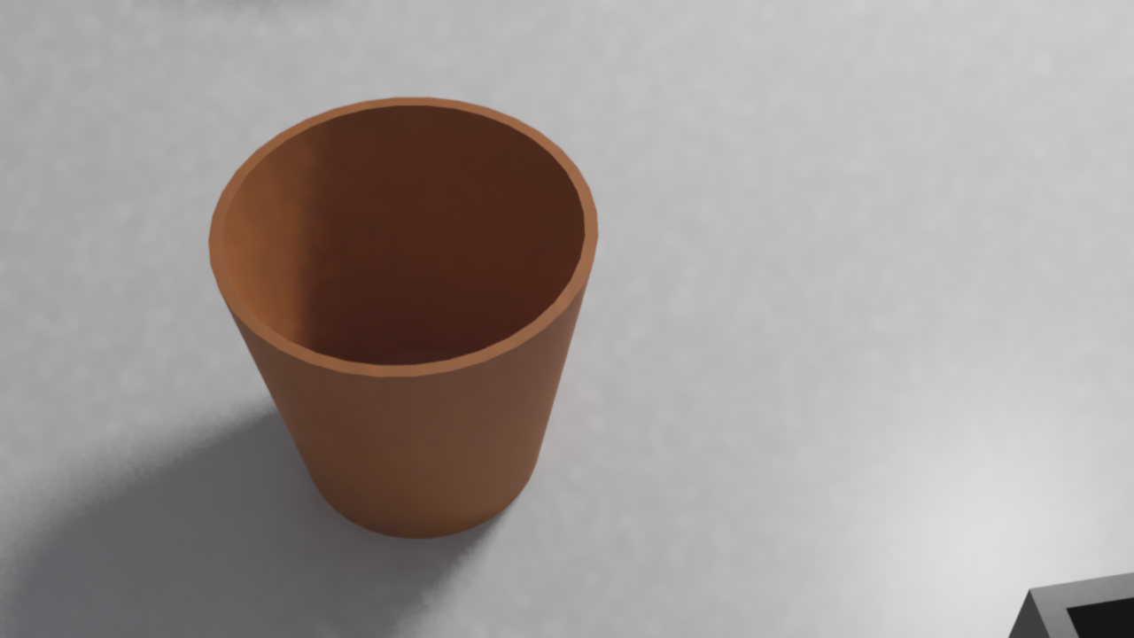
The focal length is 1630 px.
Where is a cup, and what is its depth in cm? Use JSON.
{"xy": [409, 283], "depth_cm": 42.4}
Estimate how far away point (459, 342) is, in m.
0.43
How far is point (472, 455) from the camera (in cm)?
37.3
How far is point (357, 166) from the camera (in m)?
0.40
